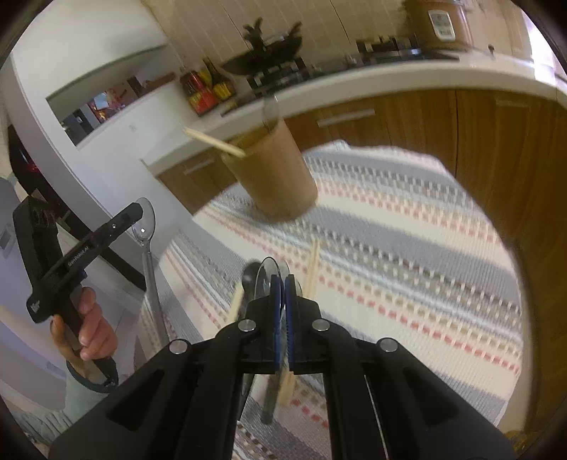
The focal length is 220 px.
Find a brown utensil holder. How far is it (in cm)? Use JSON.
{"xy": [274, 174], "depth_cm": 26.5}
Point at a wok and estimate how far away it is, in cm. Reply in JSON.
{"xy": [264, 56], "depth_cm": 51.2}
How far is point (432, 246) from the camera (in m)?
0.202
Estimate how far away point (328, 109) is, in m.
0.453
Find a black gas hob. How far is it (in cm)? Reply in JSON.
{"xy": [294, 74], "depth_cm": 61.1}
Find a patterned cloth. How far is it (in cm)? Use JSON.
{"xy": [414, 265], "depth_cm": 20.1}
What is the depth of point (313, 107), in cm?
44.8
